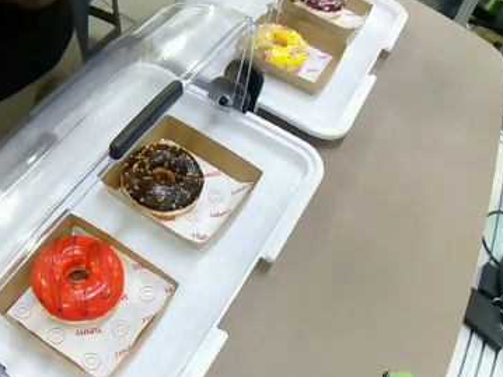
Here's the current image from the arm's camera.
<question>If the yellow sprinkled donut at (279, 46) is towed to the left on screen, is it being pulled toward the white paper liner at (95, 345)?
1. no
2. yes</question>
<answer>2. yes</answer>
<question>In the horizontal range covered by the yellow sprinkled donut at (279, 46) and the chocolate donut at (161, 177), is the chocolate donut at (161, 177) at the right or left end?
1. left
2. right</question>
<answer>1. left</answer>
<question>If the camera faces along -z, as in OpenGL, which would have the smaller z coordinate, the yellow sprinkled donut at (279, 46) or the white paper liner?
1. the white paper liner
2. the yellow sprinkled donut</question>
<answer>2. the yellow sprinkled donut</answer>
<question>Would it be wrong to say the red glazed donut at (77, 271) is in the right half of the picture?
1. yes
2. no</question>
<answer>1. yes</answer>
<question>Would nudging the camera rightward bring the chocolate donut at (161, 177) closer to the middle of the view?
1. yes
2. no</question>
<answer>2. no</answer>
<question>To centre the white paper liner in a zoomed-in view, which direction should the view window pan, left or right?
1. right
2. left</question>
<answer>2. left</answer>
